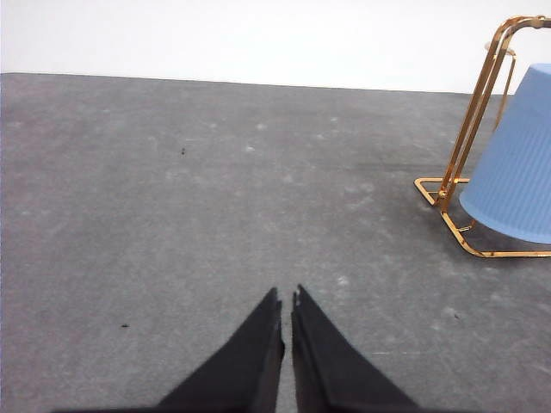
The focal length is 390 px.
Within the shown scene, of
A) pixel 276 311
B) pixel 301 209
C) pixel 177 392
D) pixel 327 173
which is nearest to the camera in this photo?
pixel 177 392

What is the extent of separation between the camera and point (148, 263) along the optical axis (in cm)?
29.3

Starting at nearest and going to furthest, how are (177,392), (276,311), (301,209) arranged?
(177,392)
(276,311)
(301,209)

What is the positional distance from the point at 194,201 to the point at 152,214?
4.0 cm

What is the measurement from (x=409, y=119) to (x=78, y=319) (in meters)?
0.522

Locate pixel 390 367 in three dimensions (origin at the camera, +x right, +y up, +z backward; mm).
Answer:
(62, -96, -234)

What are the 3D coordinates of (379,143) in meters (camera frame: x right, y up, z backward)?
(0.122, 0.083, -0.516)

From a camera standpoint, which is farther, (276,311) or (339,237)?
(339,237)

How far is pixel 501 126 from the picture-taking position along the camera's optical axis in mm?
285

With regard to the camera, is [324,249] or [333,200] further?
[333,200]

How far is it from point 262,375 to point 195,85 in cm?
64.7

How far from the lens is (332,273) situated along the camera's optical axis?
0.299 m

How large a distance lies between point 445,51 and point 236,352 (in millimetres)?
732

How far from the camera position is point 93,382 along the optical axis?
0.696 ft

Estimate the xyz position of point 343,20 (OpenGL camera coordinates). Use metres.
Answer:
(0.094, 0.306, -0.646)

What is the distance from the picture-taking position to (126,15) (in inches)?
24.16

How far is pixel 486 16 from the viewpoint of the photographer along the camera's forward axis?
26.02 inches

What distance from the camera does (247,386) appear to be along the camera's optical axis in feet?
0.244

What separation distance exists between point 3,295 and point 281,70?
54.6 centimetres

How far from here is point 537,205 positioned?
270 mm

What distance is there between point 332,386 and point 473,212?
26.7 centimetres

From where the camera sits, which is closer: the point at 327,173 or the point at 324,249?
the point at 324,249

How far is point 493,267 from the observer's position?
321 millimetres
